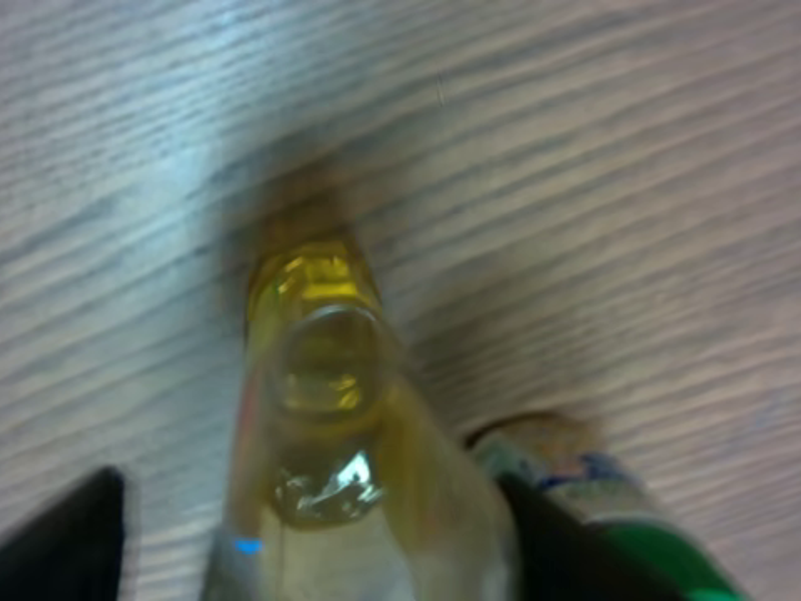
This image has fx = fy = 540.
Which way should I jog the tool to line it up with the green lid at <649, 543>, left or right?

With respect to the fingers, the green lid at <649, 543> is located on the right.

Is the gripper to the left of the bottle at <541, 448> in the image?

yep

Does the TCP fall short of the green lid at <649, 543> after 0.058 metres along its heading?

nope

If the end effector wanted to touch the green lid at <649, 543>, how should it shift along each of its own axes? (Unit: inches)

In the end effector's own frame, reaching the green lid at <649, 543> takes a move of 3 inches right, 2 inches down and 1 inch forward.

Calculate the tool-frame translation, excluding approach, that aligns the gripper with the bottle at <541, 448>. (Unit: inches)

Aligning the claw with the bottle at <541, 448> in the tool frame takes 3 inches right and 2 inches down.

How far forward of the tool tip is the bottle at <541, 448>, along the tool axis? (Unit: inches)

In the pointing direction, the distance still to close between the jaws and the bottle at <541, 448> is 3 inches.

